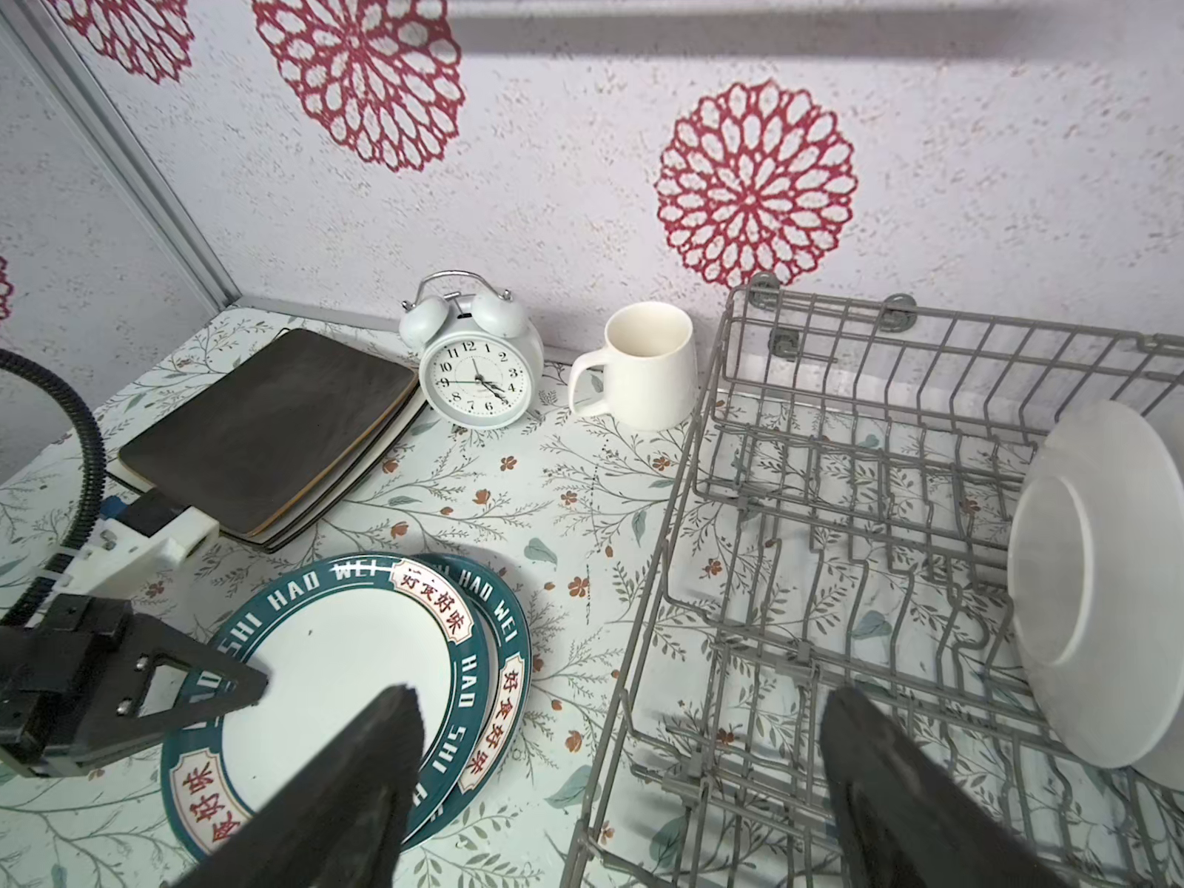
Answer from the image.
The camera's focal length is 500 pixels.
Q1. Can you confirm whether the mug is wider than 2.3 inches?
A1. Yes

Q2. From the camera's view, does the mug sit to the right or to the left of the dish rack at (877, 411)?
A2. Left

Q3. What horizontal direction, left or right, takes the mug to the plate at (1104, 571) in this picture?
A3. Right

